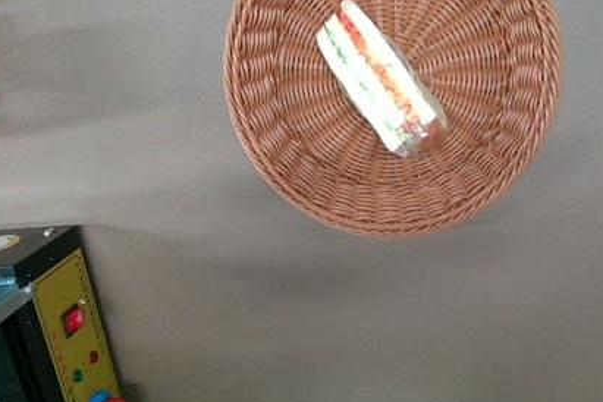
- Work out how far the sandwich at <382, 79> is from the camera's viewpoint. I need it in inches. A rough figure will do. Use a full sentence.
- Seen from the camera, the sandwich at <382, 79> lies at a depth of 18 in.
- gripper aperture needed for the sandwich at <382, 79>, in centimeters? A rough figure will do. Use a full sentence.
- A gripper closing on the sandwich at <382, 79> needs an opening of about 5 cm.
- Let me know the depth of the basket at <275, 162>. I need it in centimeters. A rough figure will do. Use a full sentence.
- From the lens, the basket at <275, 162> is about 53 cm away.
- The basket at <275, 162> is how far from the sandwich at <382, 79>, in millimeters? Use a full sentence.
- The estimated distance from the basket at <275, 162> to the sandwich at <382, 79> is 138 mm.
